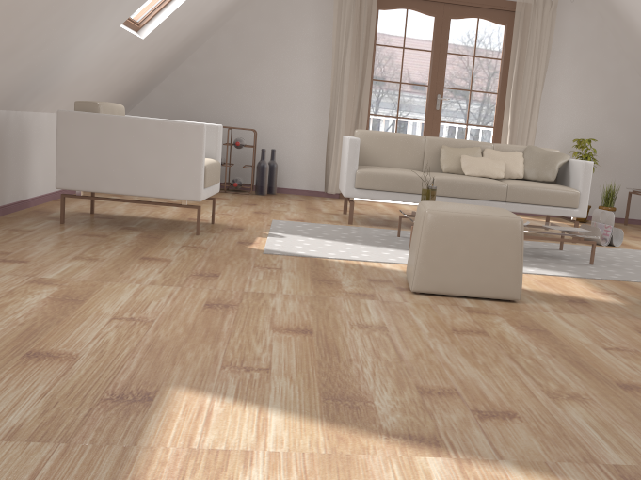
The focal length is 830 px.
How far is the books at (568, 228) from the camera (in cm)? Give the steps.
Endpoints: (544, 227), (591, 231)
Real span ≈ 31.1 cm
Span in pixels = √((591 − 544)² + (231 − 227)²) = 47 px
Distance from the camera = focal length × real span / span in pixels = 830 × 31.1 / 47 = 549.2 cm
